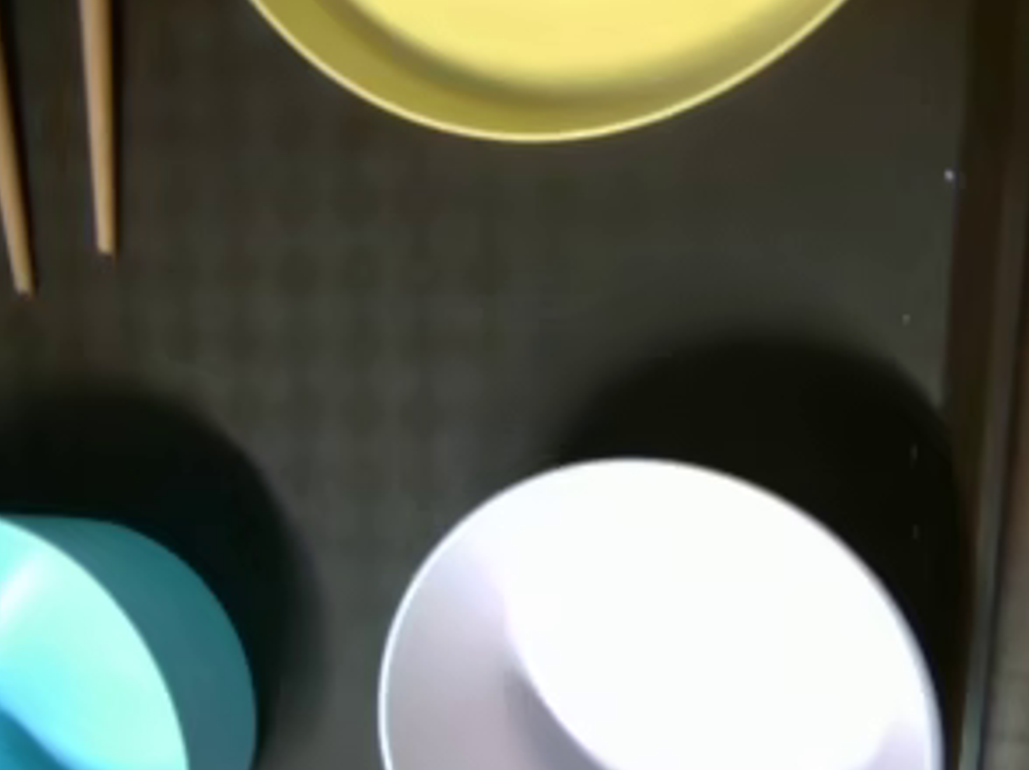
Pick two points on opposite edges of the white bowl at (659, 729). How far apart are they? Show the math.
Physical size ≈ 12.2 cm
Edges: (383, 735), (939, 735)
Apparent size = 939 − 383 = 556 px
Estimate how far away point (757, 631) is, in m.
0.27
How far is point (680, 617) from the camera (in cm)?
27.3
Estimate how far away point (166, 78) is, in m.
0.29
